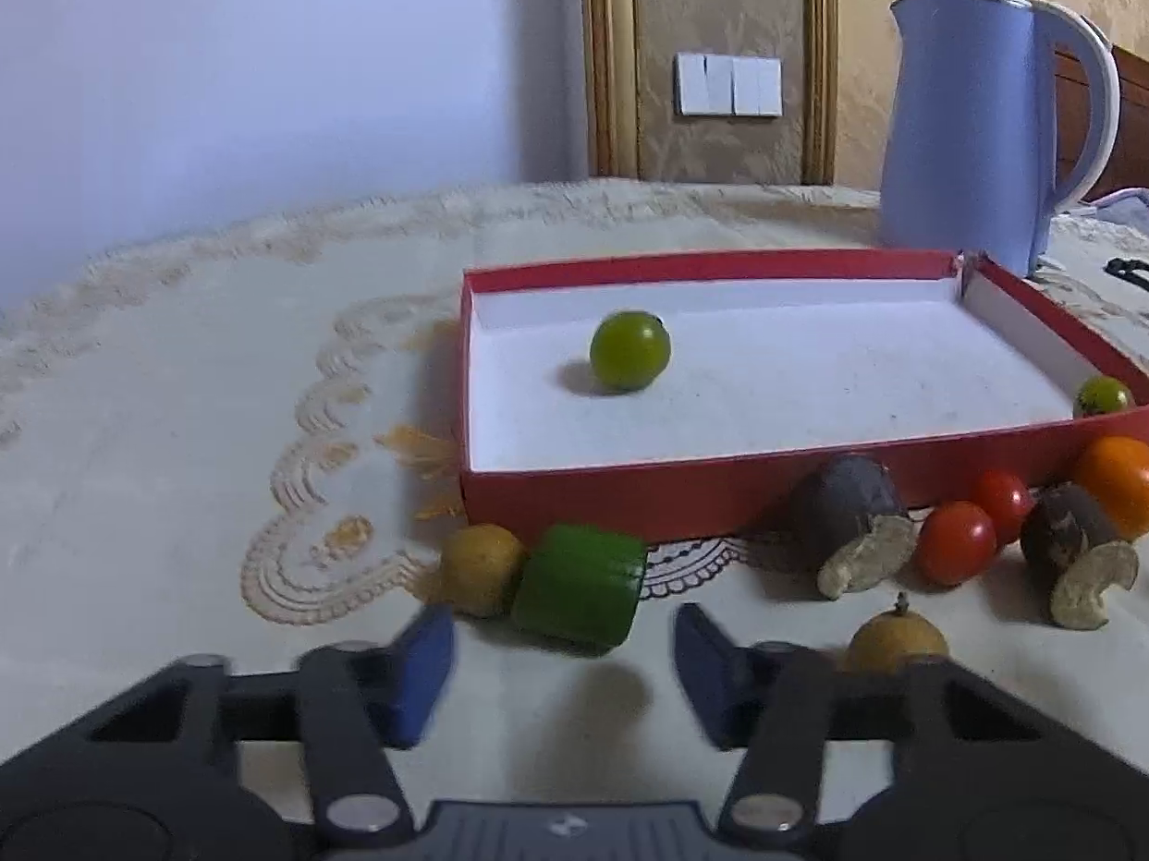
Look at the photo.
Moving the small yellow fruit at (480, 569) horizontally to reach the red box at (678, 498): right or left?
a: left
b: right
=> b
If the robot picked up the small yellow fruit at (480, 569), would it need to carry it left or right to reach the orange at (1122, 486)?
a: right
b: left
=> a
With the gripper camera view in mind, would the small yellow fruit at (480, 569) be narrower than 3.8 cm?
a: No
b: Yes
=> b
